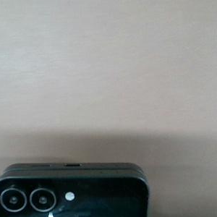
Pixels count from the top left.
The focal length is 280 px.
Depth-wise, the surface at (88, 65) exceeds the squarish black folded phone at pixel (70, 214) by 4.7 centimetres.
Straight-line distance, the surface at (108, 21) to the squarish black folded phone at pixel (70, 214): 11.2 centimetres.
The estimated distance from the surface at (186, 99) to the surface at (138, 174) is 7.1 centimetres.
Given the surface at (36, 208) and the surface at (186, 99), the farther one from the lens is the surface at (186, 99).
